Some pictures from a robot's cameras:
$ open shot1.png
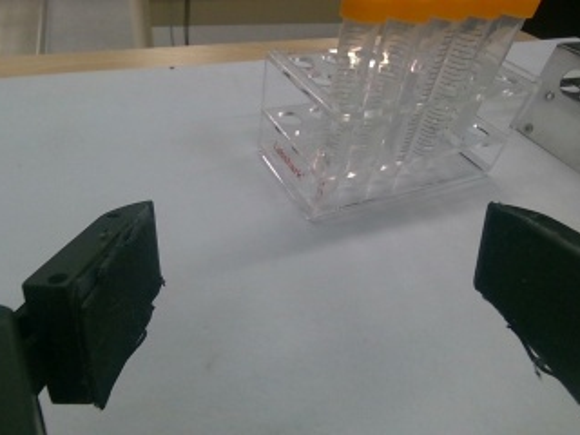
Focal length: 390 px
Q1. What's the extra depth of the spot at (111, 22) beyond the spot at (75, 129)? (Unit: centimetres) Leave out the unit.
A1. 203

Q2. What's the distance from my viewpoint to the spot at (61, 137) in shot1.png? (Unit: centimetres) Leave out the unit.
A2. 27

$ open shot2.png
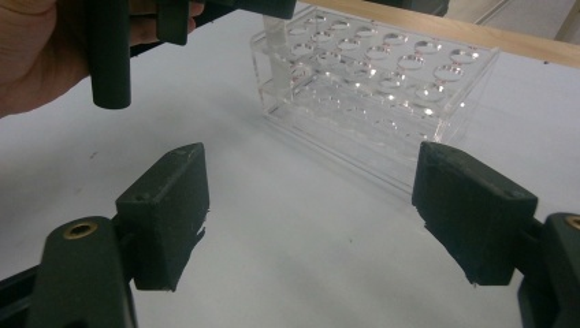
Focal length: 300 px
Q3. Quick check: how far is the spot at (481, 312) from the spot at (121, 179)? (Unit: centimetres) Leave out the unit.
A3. 26

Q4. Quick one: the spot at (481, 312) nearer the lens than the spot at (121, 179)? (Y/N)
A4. Y

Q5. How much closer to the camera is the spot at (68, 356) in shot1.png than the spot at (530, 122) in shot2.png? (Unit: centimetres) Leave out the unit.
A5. 18

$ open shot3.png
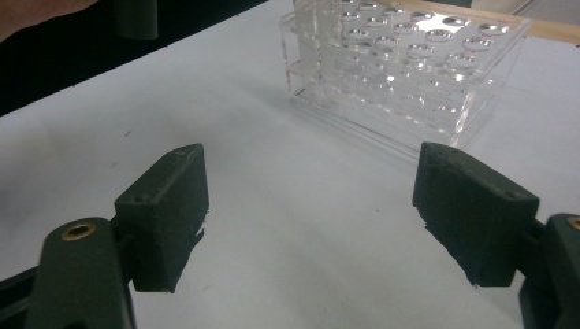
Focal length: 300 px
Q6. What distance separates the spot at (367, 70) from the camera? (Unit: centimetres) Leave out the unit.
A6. 21

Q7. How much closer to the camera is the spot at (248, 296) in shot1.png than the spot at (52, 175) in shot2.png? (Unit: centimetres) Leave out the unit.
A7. 6

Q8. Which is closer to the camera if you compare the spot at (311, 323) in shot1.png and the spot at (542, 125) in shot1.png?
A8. spot at (311, 323) in shot1.png

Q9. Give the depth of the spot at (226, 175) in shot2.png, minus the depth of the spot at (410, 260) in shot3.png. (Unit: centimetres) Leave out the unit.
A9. 7

